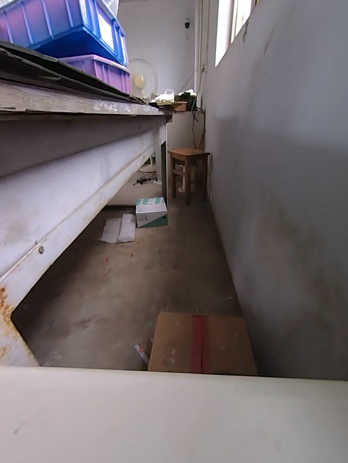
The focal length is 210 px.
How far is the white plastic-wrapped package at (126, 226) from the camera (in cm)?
149.0
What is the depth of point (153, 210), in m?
1.57
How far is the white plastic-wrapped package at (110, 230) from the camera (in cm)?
147.5
